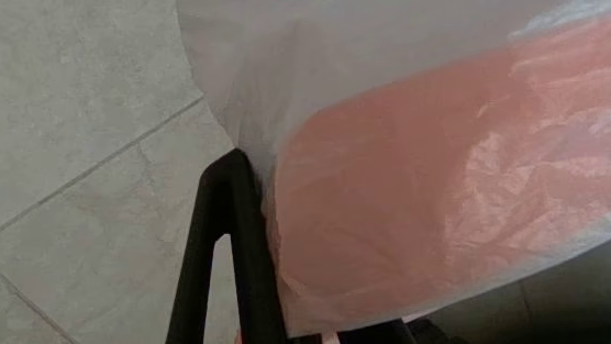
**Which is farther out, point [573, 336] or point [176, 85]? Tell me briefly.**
That's point [573, 336].

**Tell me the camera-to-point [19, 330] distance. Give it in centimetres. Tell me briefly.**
Maybe 44cm.

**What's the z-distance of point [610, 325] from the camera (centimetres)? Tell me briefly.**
Roughly 65cm from the viewpoint.

